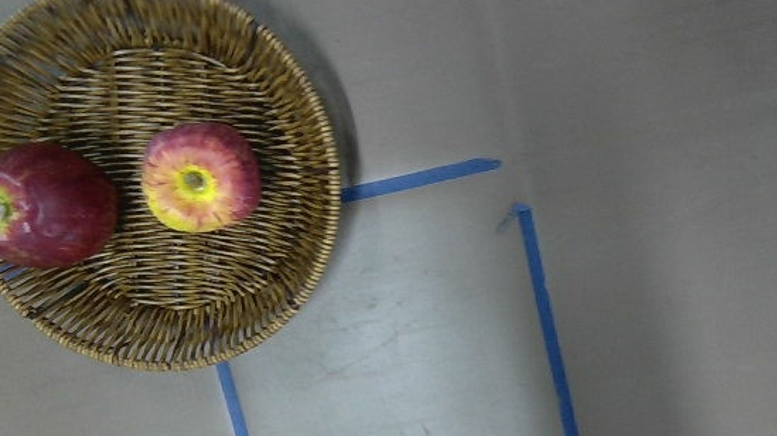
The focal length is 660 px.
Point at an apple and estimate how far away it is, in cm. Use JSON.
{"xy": [200, 169], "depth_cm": 38.8}
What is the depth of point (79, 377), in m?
0.481
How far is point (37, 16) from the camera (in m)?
0.411
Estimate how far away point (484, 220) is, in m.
0.456
